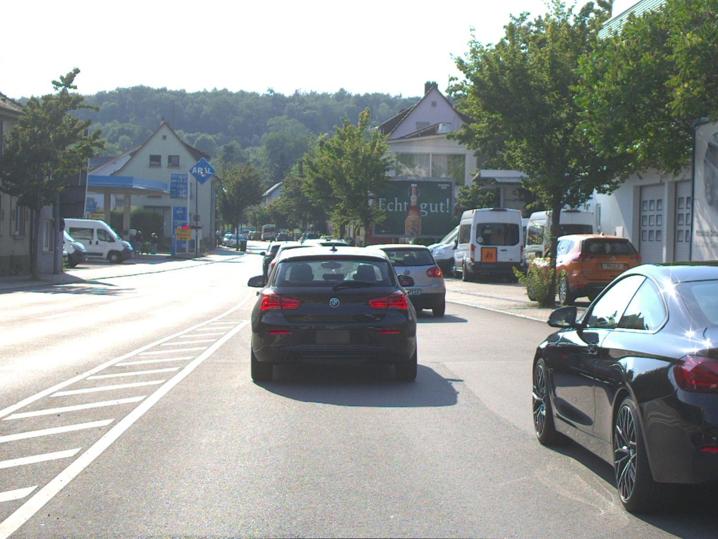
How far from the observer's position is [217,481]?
32.6 feet

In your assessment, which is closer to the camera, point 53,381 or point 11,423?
point 11,423

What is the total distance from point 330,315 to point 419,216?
56.7 meters

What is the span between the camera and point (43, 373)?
1767 centimetres

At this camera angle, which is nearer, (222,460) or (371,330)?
(222,460)

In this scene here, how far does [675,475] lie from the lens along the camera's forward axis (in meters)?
7.89

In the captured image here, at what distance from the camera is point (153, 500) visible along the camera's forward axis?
9140mm

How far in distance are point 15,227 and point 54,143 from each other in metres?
4.95

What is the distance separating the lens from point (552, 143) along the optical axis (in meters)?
33.2

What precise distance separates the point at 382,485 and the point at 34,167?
1891 inches

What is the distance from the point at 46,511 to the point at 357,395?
6.58 m

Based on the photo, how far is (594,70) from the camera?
2778cm

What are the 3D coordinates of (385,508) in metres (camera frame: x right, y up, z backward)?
(0.15, -1.37, -8.89)

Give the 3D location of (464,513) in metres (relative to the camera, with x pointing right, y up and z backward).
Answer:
(0.61, -1.39, -8.80)

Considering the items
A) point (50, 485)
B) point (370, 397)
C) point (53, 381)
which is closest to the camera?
point (50, 485)

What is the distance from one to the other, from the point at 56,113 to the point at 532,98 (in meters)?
29.3

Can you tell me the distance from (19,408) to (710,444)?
8.29m

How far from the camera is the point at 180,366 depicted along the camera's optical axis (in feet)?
60.7

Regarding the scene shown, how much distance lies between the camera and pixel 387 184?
227ft

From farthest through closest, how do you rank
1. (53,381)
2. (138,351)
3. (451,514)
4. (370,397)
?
(138,351), (53,381), (370,397), (451,514)

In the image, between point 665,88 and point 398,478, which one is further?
point 665,88

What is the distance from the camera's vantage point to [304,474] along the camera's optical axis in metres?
10.1

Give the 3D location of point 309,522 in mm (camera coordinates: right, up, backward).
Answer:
(-277, -1398, -8561)
